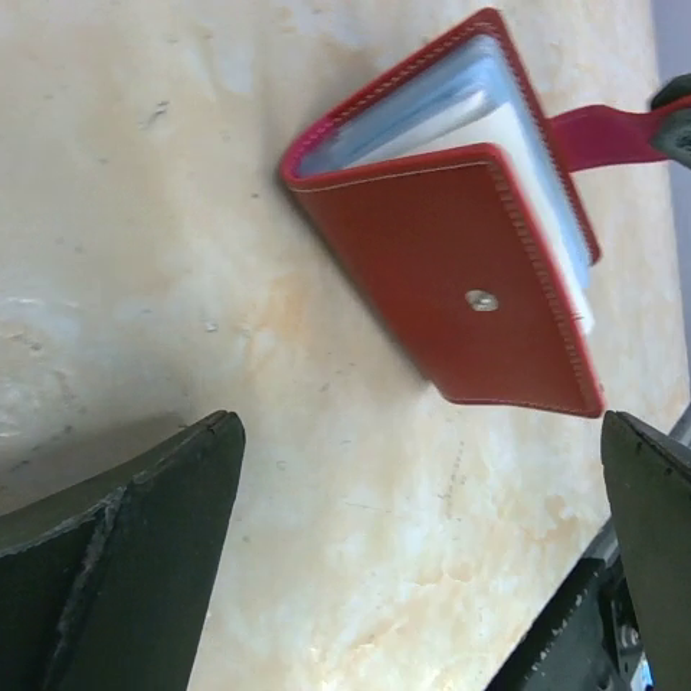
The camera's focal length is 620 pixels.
Question: Along the line the hand is pointing, how far ahead of the fingertips does the card holder located at (x=423, y=219) lie? A rough figure will do.
Answer: The card holder located at (x=423, y=219): 5 cm.

Question: Check whether the end effector's approach axis comes within 5 cm of the card holder located at (x=423, y=219).
Answer: yes

